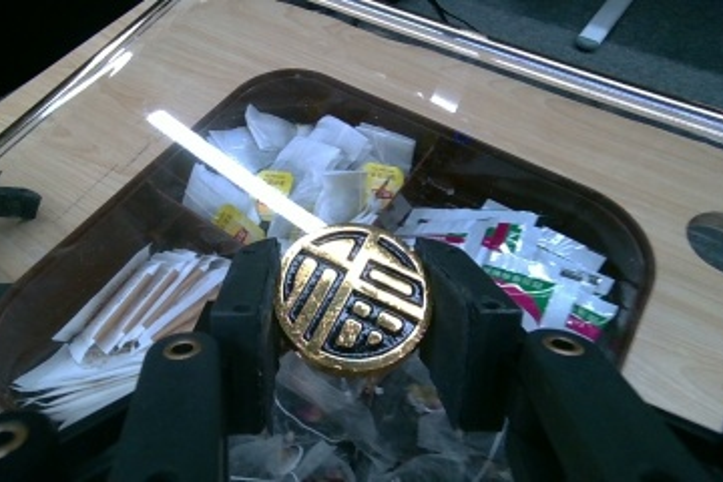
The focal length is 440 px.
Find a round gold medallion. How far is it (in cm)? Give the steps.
Position in the image: (350, 296)
Endpoints: (352, 225), (352, 374)
Span in the image = 374 - 225 = 149 px
Physical span ≈ 3.1 cm
Distance from the camera = focal length * physical span / span in the image = 440 * 3.1 / 149 = 9.2 cm
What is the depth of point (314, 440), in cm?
18.1
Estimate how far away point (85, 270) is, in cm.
24.2
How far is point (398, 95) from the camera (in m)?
0.364
